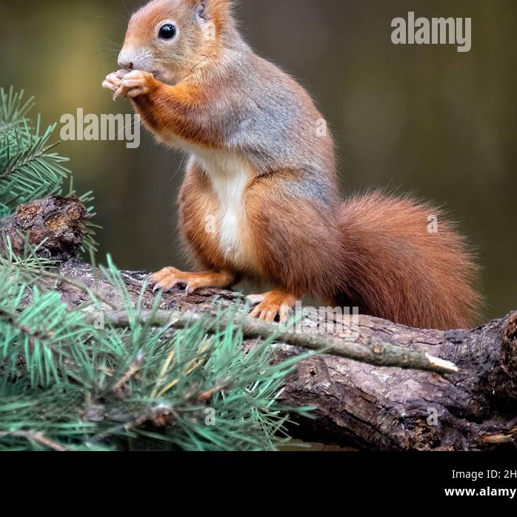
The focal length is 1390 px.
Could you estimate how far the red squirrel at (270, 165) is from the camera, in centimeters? 76.1 centimeters
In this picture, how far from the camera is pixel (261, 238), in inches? 29.1 inches
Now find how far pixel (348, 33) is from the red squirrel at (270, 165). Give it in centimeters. 32.7 centimeters
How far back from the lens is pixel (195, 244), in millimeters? 776 millimeters
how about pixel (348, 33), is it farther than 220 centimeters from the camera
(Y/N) N
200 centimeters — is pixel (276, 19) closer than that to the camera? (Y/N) Y
